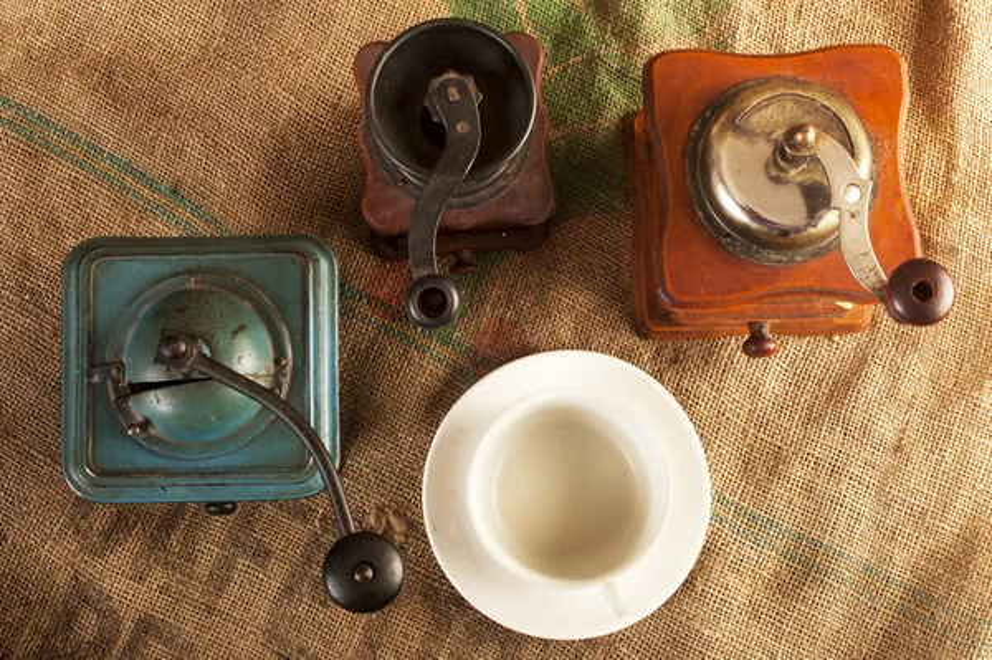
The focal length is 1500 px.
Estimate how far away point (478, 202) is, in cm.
68.0
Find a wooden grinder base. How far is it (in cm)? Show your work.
Position in the image: (698, 258)
Endpoints: (668, 338), (853, 47)
Span in the image = √((853 - 668)² + (338 - 47)²) = 345 px
True span ≈ 15.4 cm
Depth = focal length × true span / span in the image = 1500 × 15.4 / 345 = 67.0 cm
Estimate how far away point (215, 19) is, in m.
0.78
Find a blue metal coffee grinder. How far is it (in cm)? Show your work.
Position in the image: (214, 386)
Endpoints: (88, 240), (395, 594)
Span in the image = √((395 - 88)² + (594 - 240)²) = 469 px
True span ≈ 21.3 cm
Depth = focal length × true span / span in the image = 1500 × 21.3 / 469 = 68.1 cm
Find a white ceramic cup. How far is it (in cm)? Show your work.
Position in the image: (569, 490)
Endpoints: (528, 397), (622, 614)
Span in the image = √((622 - 528)² + (614 - 397)²) = 236 px
True span ≈ 11.0 cm
Depth = focal length × true span / span in the image = 1500 × 11.0 / 236 = 69.9 cm
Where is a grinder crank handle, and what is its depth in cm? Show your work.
Position in the image: (354, 551)
Endpoints: (169, 330), (391, 601)
Span in the image = √((391 - 169)² + (601 - 330)²) = 350 px
True span ≈ 14.0 cm
Depth = focal length × true span / span in the image = 1500 × 14.0 / 350 = 60.0 cm
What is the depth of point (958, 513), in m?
0.77
